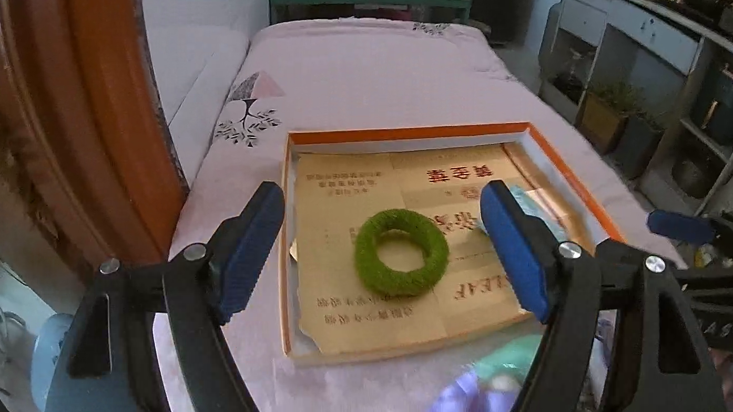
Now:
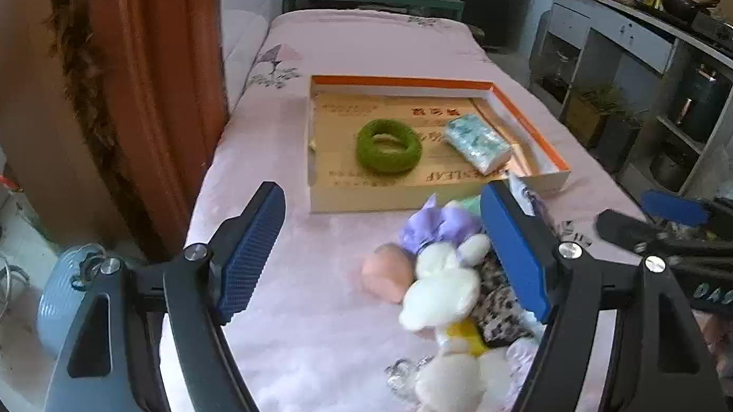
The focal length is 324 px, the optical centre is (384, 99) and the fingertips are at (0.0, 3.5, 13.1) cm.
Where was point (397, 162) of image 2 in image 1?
[414, 280]
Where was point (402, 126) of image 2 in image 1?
[418, 217]
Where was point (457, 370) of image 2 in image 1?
out of view
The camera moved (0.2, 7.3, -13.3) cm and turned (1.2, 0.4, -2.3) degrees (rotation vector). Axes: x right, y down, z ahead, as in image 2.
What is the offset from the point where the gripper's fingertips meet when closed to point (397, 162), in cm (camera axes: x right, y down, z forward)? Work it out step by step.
Same point in image 1: (414, 280)
Lens distortion: too large to triangulate
Depth by eye ≈ 33.7 cm
Right of the camera = (x − centre x) × depth / focal length = (397 − 384) × 33.7 / 324 = 1.4 cm
Down from the camera = (y − centre y) × depth / focal length = (162 − 99) × 33.7 / 324 = 6.6 cm
Offset = (right, down, depth) − fingertips = (1.4, 6.6, 33.7) − (0.0, 3.5, 13.1) = (1.4, 3.1, 20.6) cm
Is that point where the fingertips would close? no
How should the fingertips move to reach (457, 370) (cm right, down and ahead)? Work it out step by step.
Same point in image 1: out of view, so can't triangulate
Depth by eye ≈ 13.2 cm
Right of the camera ≈ 4.1 cm
Down from the camera ≈ 15.4 cm
Offset = (right, down, depth) − fingertips = (4.1, 15.4, 13.2) − (0.0, 3.5, 13.1) = (4.1, 11.9, 0.1) cm
Is that point where the fingertips would close? no
